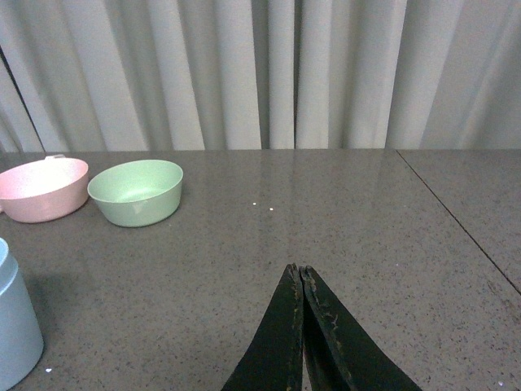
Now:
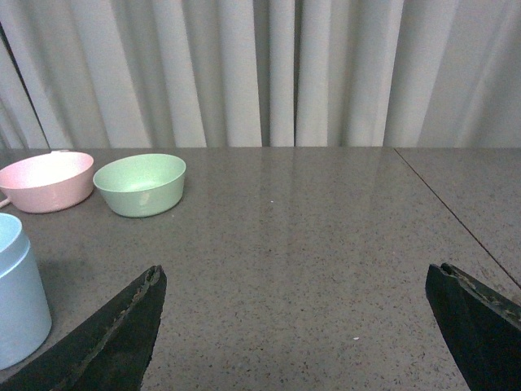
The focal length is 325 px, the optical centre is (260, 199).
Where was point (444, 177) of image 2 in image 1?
[448, 182]
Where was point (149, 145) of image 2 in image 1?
[146, 148]
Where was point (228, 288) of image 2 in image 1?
[226, 305]
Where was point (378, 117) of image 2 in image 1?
[380, 119]
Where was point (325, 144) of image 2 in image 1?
[326, 146]
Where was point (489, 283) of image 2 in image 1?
[496, 299]
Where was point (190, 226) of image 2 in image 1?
[187, 236]
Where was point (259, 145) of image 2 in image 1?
[258, 147]
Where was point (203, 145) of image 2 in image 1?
[202, 147]
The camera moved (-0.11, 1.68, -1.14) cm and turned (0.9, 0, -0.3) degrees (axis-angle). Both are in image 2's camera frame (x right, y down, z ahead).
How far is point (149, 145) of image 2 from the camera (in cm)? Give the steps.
In image 1: (146, 148)
Lens distortion: small
With the camera's turn undone = (146, 148) rotated by (-0.9, 0, 0.3) degrees = (147, 153)
Disparity in y = 153 − 145 = 8 px, too small to triangulate
Depth ≈ 64.3 cm
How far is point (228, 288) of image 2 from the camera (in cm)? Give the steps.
In image 1: (226, 305)
Lens distortion: small
With the camera's turn undone = (226, 305) rotated by (-0.9, 0, 0.3) degrees = (225, 310)
Disparity in y = 310 − 288 = 22 px
Pixels from centre = 310 − 199 = 111 px
Depth = (focal length × move down − pixels from centre × move ahead) / disparity = (325 × 1.68 − 111 × (-1.14)) / 22 = (546 − (-126.54)) / 22 = 672.54 / 22 = 30.6 cm
